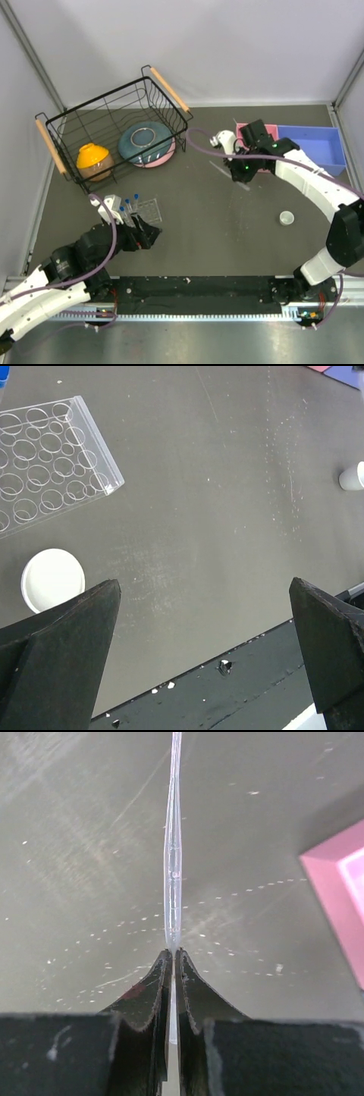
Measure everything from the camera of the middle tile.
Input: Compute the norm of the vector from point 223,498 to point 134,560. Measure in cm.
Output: I'd say 13.3cm.
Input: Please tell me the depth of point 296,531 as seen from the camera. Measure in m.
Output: Point 296,531 sits about 0.409m away.
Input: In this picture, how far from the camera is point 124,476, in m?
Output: It's roughly 0.285m from the lens.
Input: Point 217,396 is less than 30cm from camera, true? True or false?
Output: False
